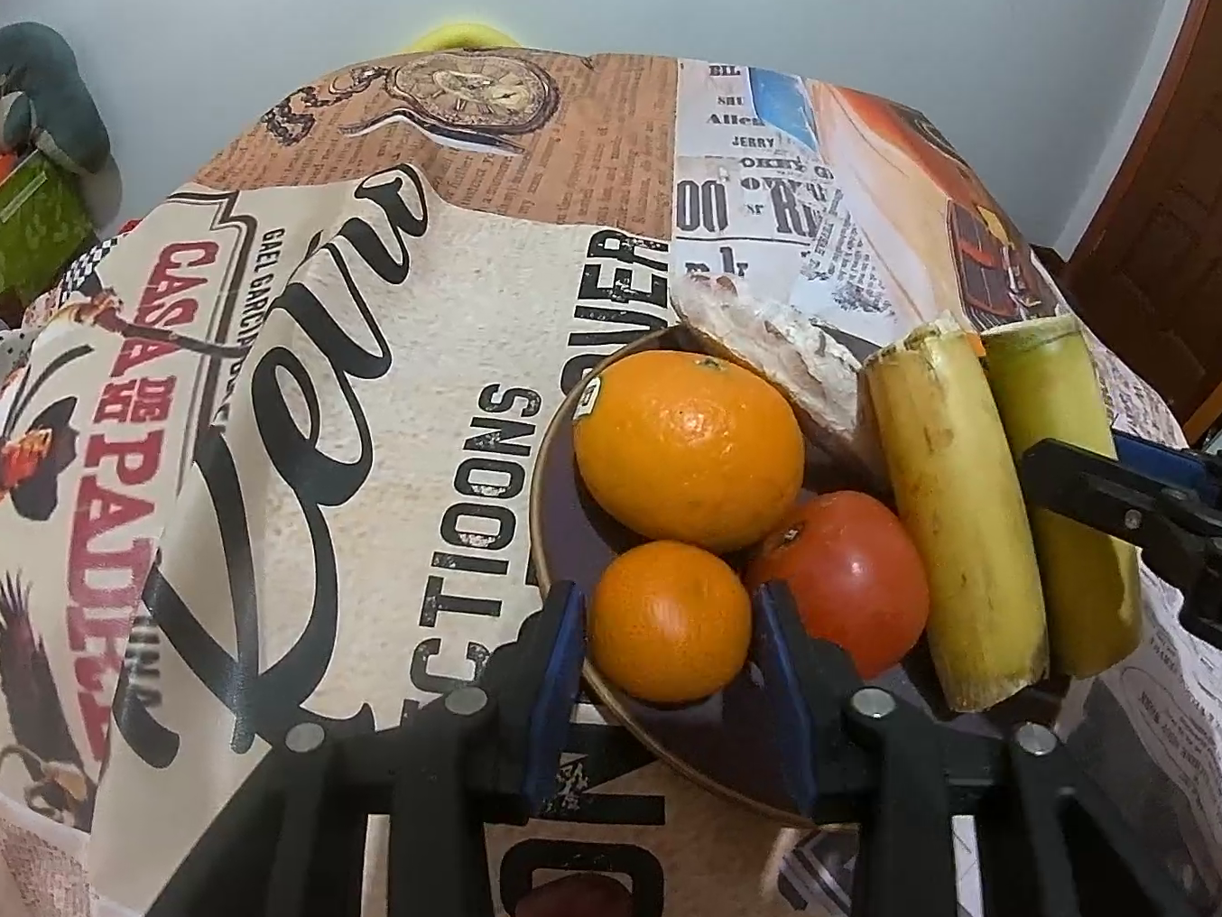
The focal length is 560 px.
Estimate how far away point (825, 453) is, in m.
0.165
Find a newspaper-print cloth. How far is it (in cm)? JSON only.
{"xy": [245, 483], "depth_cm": 13.6}
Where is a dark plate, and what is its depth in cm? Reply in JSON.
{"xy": [716, 740], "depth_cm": 11.7}
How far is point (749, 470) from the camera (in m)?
0.132
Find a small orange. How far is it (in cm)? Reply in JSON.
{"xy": [671, 617], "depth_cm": 11.4}
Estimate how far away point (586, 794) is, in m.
0.120
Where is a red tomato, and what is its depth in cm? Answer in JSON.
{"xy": [851, 569], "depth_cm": 12.3}
